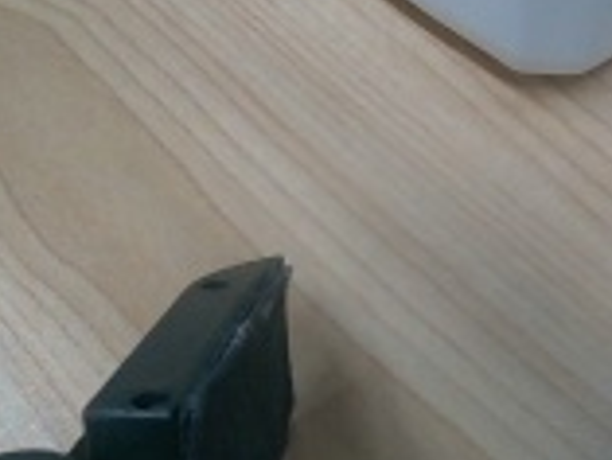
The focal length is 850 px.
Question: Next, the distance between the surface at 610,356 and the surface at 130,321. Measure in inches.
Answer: Approx. 2.6 in.

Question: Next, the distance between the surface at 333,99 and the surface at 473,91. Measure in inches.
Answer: Approx. 0.9 in.

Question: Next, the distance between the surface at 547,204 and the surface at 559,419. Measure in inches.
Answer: Approx. 1.3 in.

